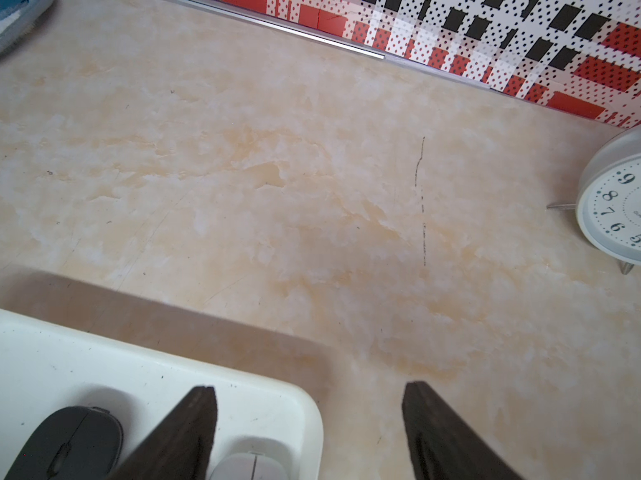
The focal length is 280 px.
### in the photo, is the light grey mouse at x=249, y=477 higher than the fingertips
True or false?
False.

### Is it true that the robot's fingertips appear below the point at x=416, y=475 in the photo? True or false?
False.

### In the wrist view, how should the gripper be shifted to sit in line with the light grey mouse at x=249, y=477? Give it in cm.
left by 3.6, then down by 11.6

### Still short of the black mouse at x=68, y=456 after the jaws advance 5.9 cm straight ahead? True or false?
False.

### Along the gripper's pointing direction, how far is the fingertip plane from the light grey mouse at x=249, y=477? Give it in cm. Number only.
3.7

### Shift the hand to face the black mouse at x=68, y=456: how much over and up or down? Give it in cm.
left by 14.3, then down by 9.3

